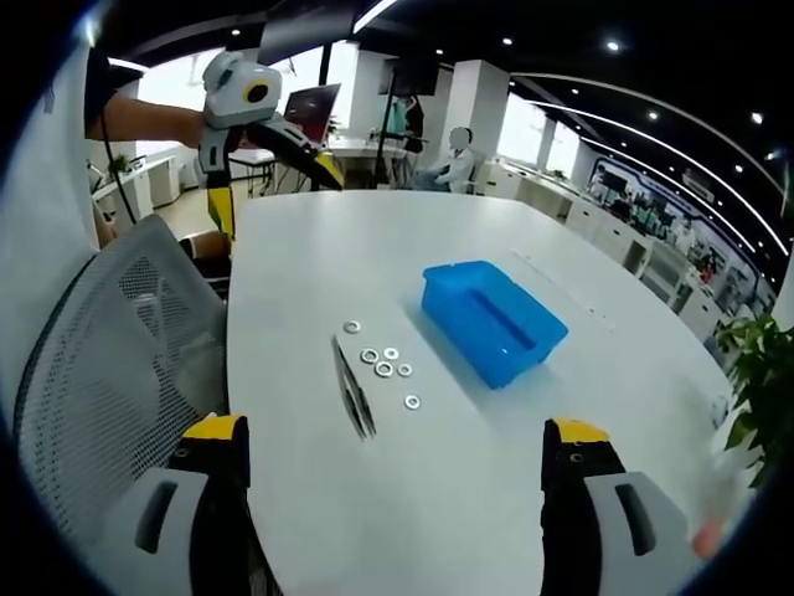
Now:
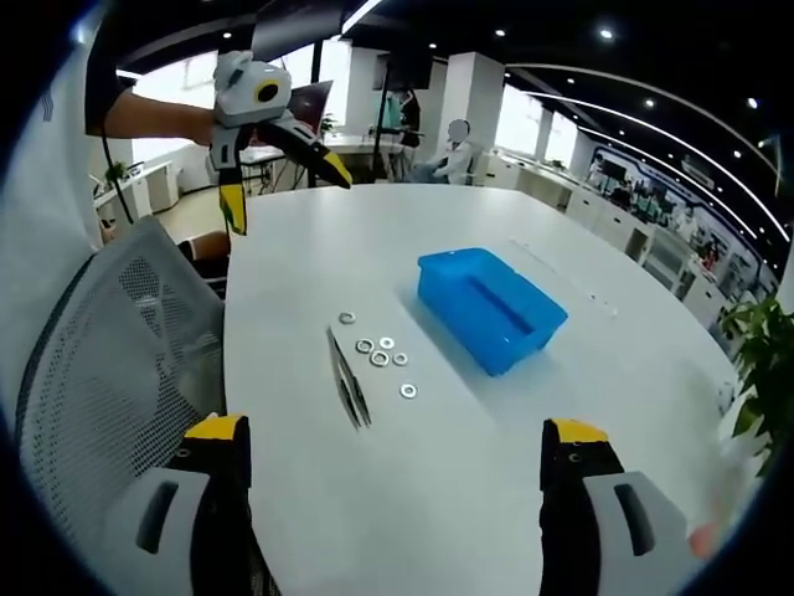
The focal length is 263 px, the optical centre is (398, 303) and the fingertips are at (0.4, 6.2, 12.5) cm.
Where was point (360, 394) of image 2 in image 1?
[365, 405]
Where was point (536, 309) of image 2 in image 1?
[537, 323]
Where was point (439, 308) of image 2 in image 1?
[442, 320]
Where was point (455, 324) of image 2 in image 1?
[459, 337]
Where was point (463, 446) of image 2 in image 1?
[465, 457]
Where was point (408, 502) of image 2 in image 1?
[411, 510]
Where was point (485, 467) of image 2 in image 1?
[486, 477]
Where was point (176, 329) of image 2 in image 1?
[175, 329]
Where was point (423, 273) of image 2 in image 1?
[428, 285]
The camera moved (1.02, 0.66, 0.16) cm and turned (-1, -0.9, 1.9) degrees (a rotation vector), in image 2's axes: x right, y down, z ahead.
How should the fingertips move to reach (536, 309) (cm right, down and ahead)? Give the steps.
Match in image 1: (537, 323)
Lens distortion: small
With the camera's turn undone = (537, 323) rotated by (1, 0.9, -1.9) degrees = (543, 314)
Shift in x = 543 − 536 = 7 px, too small to triangulate
Depth by eye ≈ 30.8 cm
Right of the camera ≈ 17.9 cm
Down from the camera ≈ 0.8 cm
From the fingertips = (right, down, depth) − fingertips = (17.9, 0.8, 30.8) − (0.4, 6.2, 12.5) = (17.5, -5.4, 18.3) cm
Between the fingers? no
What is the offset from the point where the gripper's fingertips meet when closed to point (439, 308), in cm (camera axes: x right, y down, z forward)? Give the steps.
Match in image 1: (442, 320)
Lens distortion: small
With the camera's turn undone = (442, 320) rotated by (1, 0.9, -1.9) degrees = (447, 314)
Shift in x = 447 − 439 = 8 px, too small to triangulate
Depth by eye ≈ 31.4 cm
Right of the camera = (x − centre x) × depth ÷ focal length = (439 − 398) × 31.4 ÷ 263 = 4.9 cm
Down from the camera = (y − centre y) × depth ÷ focal length = (308 − 303) × 31.4 ÷ 263 = 0.6 cm
From the fingertips = (right, down, depth) − fingertips = (4.9, 0.6, 31.4) − (0.4, 6.2, 12.5) = (4.5, -5.6, 18.9) cm
Between the fingers? no
